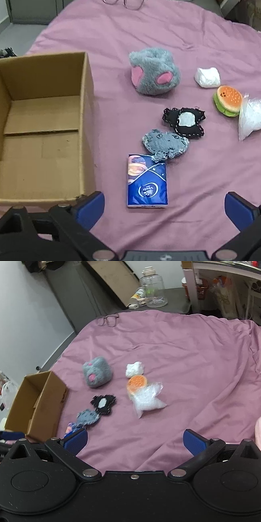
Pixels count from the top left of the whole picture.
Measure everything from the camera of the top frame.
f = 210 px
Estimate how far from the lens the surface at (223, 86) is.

34.8 cm

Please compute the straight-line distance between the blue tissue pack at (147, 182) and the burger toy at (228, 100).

19.5 cm

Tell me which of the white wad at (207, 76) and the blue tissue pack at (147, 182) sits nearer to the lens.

The blue tissue pack

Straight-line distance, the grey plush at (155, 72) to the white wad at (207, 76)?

11.3 cm

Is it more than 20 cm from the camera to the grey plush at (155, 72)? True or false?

True

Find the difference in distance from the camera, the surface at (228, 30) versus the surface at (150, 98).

14.4 cm

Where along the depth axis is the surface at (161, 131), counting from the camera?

32.4 cm

